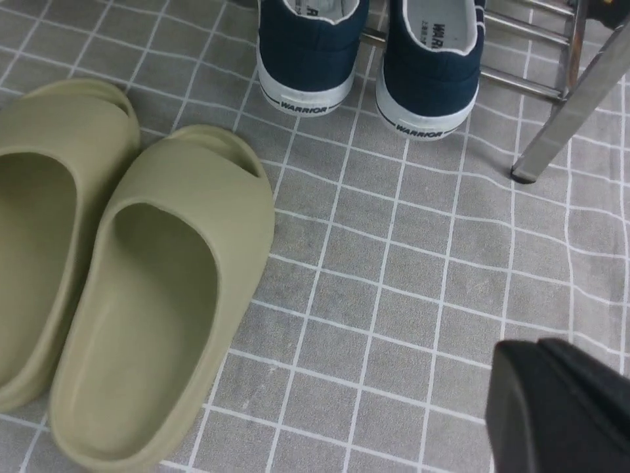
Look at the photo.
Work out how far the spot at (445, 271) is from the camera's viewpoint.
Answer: 0.475 m
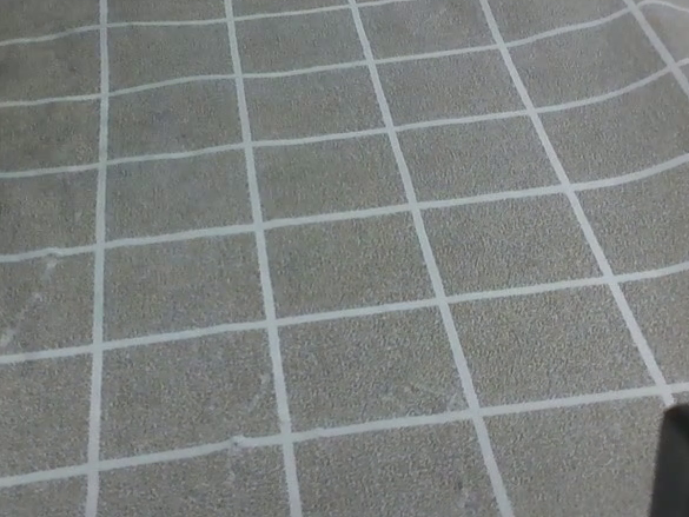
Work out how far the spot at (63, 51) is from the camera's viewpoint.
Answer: 0.398 m
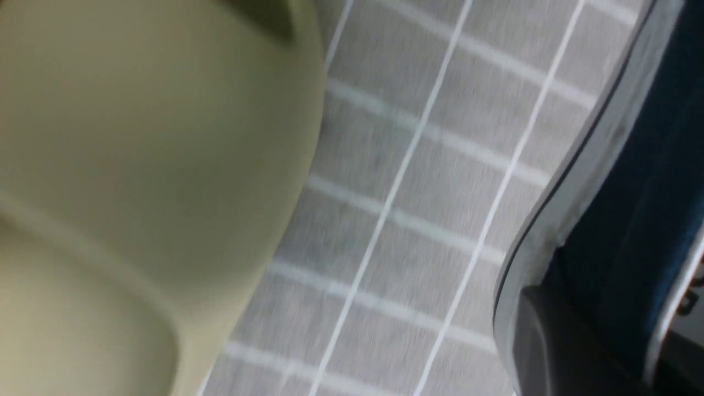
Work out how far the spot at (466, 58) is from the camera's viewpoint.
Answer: 0.232 m
